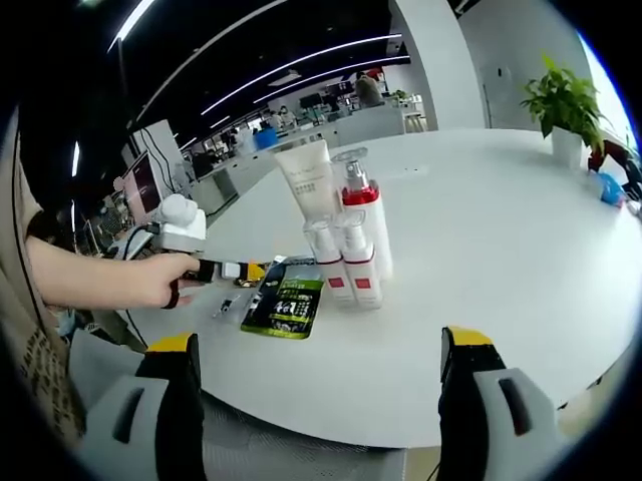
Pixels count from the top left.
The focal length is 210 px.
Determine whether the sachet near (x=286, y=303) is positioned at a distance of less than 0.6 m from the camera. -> yes
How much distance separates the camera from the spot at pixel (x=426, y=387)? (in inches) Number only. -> 5.6
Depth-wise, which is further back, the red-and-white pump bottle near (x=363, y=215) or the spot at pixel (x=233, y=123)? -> spot at pixel (x=233, y=123)
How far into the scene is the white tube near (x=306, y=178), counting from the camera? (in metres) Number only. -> 0.222
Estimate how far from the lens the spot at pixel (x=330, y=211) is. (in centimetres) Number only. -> 23.7
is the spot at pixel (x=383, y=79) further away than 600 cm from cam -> no
